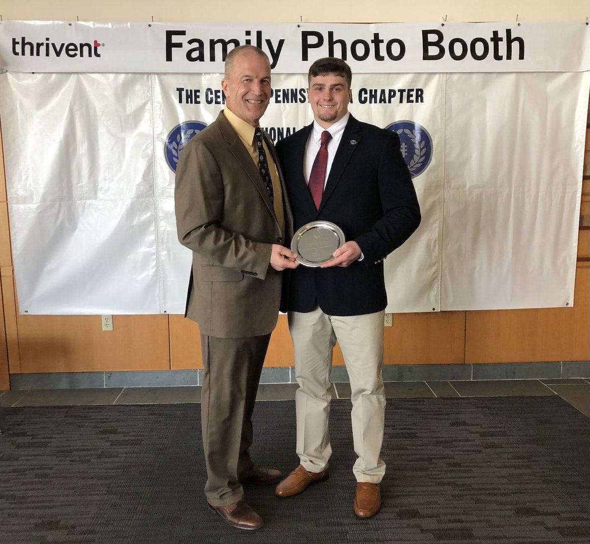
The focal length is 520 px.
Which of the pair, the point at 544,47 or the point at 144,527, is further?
the point at 544,47

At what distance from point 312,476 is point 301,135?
147cm

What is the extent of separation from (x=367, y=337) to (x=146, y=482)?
1.22 m

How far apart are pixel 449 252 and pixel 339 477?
173 centimetres

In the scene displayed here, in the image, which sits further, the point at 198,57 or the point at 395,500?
the point at 198,57

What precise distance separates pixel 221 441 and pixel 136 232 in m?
1.77

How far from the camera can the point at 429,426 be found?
9.55 ft

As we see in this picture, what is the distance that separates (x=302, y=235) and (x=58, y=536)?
1.49 meters

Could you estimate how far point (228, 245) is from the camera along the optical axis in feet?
6.09

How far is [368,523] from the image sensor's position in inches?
82.0

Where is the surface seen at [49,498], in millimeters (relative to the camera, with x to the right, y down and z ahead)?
(-1063, 979, 2266)

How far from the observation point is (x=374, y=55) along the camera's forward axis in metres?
3.21

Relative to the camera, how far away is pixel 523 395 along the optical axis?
337 centimetres

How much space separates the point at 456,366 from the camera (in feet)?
12.0

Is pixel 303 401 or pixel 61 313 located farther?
pixel 61 313

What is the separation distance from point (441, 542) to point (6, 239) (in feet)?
10.1

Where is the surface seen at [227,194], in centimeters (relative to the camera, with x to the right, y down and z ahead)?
(-24, -28, 189)

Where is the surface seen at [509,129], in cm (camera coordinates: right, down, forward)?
(137, -91, 335)

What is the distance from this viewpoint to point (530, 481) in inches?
92.5

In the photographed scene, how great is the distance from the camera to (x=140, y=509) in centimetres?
217

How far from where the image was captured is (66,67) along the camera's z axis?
10.4 ft
